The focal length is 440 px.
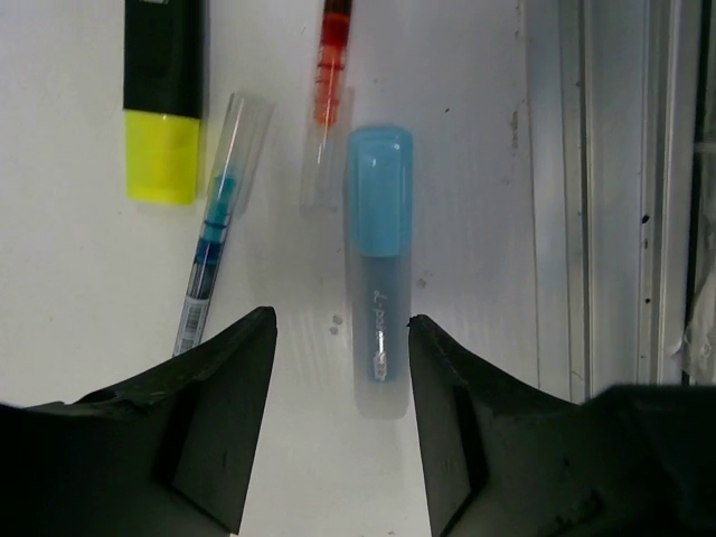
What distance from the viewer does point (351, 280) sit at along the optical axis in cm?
18.0

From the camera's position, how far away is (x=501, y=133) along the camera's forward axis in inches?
6.30

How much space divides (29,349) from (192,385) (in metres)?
0.174

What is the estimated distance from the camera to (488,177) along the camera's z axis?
165mm

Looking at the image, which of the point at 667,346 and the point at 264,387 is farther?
the point at 667,346

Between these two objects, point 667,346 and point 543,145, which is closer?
point 543,145

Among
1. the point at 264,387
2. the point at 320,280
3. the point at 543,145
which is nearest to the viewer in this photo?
the point at 264,387

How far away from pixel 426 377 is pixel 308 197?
9.2 cm

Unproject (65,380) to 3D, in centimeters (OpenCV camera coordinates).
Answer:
(-14.0, 5.2, 20.8)

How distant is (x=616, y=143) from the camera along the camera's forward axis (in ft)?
0.521

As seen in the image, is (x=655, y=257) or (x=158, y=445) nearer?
(x=158, y=445)

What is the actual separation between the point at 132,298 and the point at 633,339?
215 millimetres

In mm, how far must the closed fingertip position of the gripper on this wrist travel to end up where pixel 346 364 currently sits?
49

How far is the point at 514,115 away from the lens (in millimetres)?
158

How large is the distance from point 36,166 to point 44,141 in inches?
0.44

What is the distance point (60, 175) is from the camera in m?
0.178

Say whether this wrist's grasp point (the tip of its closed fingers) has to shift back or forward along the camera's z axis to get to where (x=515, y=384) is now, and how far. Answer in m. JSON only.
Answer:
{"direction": "back", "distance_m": 0.063}

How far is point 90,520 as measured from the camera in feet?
0.179

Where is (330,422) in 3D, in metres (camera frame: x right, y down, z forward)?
(-0.013, 0.069, 0.203)

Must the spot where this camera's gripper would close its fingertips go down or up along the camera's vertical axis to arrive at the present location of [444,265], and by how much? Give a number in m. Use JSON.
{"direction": "up", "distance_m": 0.019}

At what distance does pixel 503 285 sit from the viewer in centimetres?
17.7

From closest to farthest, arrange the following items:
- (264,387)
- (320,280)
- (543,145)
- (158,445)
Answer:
(158,445), (264,387), (543,145), (320,280)

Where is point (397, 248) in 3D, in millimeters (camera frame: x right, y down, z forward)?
(14, -9, 161)

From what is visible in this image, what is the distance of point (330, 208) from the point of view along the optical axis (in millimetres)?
173

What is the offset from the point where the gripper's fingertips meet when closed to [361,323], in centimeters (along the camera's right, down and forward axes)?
(0.8, 0.5, 3.4)

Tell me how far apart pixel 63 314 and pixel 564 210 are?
21.9cm

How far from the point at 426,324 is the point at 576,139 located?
9.3 cm
